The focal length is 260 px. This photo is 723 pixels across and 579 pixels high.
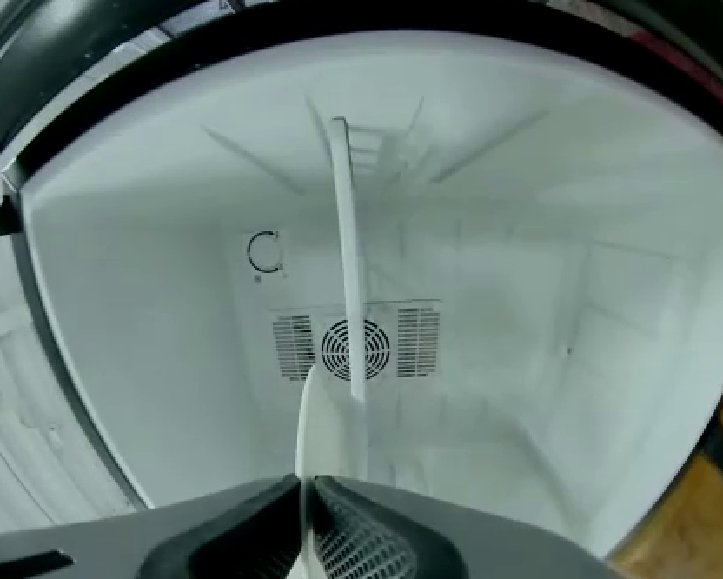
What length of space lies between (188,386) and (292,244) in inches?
7.83

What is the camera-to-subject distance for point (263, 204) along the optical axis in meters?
0.286

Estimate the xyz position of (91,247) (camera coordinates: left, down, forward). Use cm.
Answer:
(19.6, -4.4, 13.6)

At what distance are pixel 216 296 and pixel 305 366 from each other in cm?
14.5

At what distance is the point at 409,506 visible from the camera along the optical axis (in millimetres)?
66

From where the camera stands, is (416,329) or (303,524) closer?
(303,524)

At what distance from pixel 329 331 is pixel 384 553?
269mm

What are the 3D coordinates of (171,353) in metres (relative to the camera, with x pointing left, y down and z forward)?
(0.186, 0.057, 0.209)

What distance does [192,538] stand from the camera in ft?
0.122

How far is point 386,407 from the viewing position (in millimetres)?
332

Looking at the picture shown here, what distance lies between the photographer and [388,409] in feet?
1.088

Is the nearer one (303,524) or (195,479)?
(303,524)

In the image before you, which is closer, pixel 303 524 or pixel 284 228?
pixel 303 524

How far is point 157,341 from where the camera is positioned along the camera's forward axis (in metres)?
0.194

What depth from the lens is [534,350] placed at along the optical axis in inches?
12.96

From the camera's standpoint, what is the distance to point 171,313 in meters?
0.218

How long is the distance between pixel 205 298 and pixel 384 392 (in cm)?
25.4
